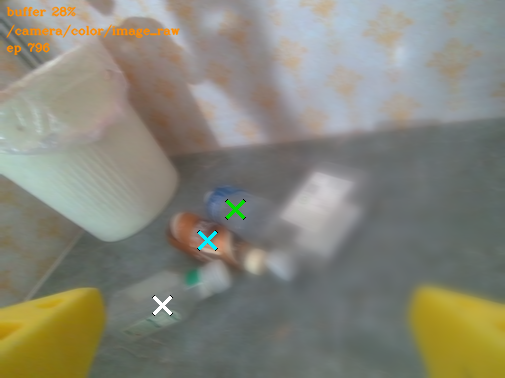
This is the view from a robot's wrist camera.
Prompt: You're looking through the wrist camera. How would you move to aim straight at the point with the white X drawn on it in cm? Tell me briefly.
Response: Shift 11.6 centimeters left and 22.7 centimeters down.

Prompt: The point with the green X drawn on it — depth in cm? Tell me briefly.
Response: Around 41.4 centimeters.

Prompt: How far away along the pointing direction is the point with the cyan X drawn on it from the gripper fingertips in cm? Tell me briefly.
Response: About 28.0 centimeters.

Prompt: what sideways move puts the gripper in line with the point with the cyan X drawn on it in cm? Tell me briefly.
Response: Probably 6.7 centimeters left.

